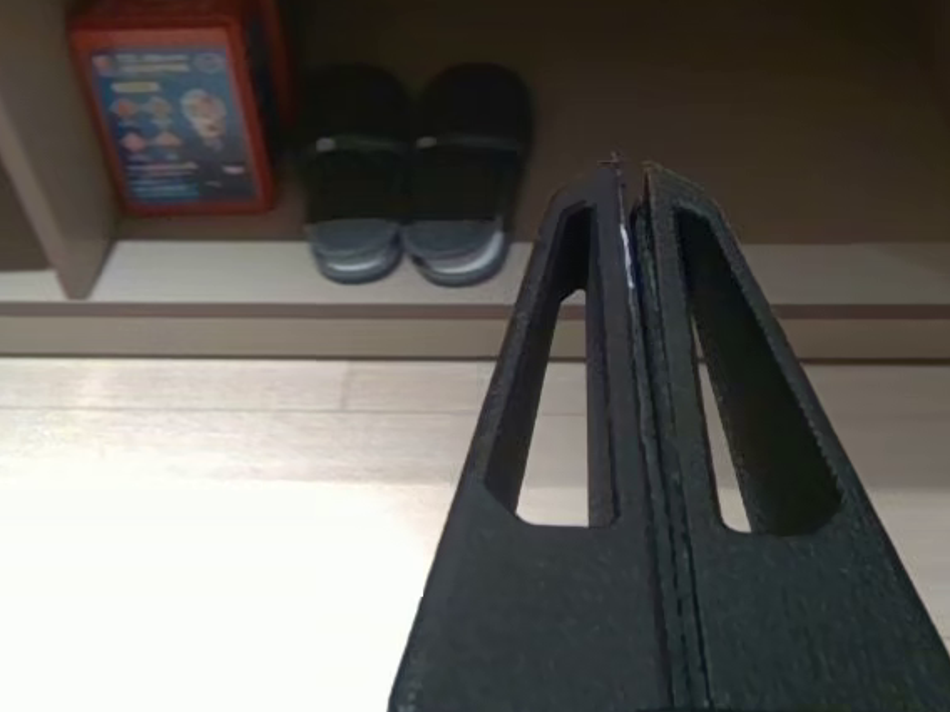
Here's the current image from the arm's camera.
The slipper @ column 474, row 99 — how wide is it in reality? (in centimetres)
About 10.0 cm
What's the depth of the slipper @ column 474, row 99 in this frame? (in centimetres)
About 105.1 cm
